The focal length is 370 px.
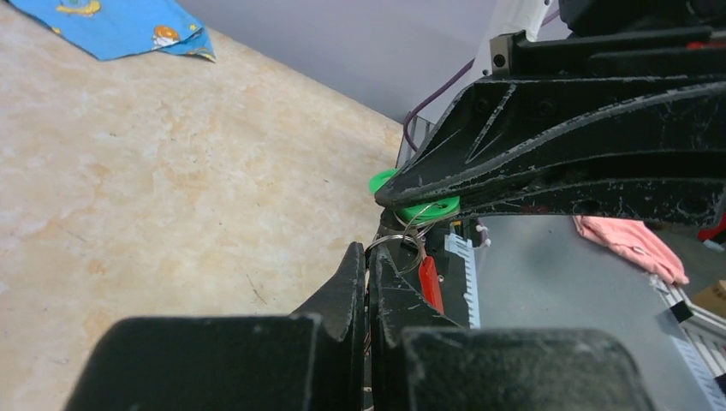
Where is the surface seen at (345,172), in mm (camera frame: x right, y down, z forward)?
(-33, -46, 513)

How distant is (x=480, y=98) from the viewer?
17.2 cm

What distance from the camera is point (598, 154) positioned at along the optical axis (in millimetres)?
133

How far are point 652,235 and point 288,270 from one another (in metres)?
0.77

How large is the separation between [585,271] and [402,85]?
463mm

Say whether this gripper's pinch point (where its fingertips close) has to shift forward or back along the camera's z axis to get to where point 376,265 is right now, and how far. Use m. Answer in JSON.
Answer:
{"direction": "back", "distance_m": 0.032}

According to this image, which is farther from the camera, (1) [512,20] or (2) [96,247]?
(1) [512,20]

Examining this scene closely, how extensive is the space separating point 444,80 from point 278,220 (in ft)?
1.57

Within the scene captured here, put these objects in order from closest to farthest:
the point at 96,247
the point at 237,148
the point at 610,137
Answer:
the point at 610,137, the point at 96,247, the point at 237,148

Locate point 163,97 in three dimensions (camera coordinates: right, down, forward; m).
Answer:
(-0.259, -0.137, 0.464)

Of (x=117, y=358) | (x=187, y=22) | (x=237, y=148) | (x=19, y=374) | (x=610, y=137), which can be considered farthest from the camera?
(x=187, y=22)

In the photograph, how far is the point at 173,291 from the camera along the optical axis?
28.8 centimetres

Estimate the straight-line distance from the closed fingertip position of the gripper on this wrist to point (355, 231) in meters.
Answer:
0.28

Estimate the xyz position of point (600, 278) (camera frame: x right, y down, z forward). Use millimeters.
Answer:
(371, 117, 587)

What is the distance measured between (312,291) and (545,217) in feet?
1.64

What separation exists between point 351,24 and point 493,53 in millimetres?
574

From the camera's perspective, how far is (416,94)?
2.418 ft

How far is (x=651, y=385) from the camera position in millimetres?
446

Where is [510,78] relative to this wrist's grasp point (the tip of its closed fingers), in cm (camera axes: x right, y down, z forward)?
(6.5, -7.7, 1.9)

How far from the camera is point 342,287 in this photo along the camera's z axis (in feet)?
0.32

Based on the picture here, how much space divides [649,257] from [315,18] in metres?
0.77

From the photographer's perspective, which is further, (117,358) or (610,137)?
(610,137)

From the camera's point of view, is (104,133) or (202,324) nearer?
(202,324)

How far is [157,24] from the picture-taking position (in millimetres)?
564

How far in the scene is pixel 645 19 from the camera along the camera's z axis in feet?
0.67

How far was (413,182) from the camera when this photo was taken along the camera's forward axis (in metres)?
0.15

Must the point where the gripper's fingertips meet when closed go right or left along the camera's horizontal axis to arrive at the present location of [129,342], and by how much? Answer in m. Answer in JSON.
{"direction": "left", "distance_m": 0.021}
